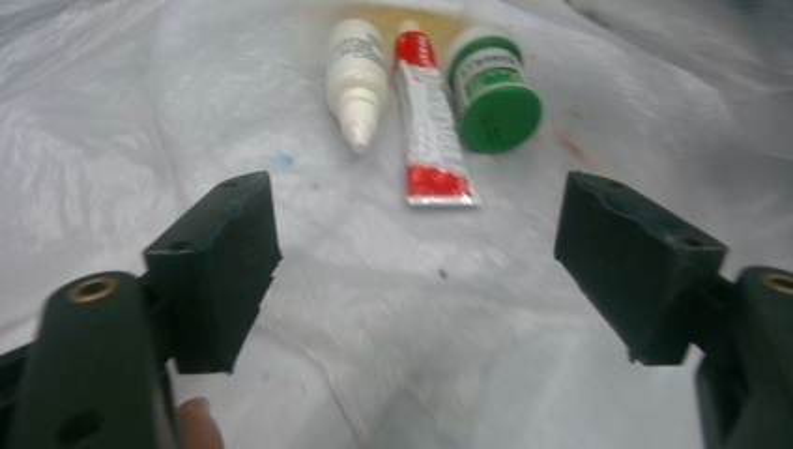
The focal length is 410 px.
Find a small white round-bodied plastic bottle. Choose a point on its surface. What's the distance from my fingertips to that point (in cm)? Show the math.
Where the fingertips would meet: at (414, 207), depth ~ 10.8 cm
Small white round-bodied plastic bottle: at (356, 86), depth ~ 20.1 cm
Ahead = object depth - fingertip depth = 20.1 - 10.8 = 9.3 cm
Right of the fingertips ~ -2.5 cm
Down from the fingertips ~ -6.4 cm
Total distance = sqrt(ahead**2 + right**2 + down**2) = sqrt(9.3**2 + (-2.5)**2 + (-6.4)**2) = 11.6 cm
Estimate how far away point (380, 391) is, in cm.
13.6
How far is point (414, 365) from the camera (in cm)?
14.3
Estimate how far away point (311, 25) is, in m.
0.26
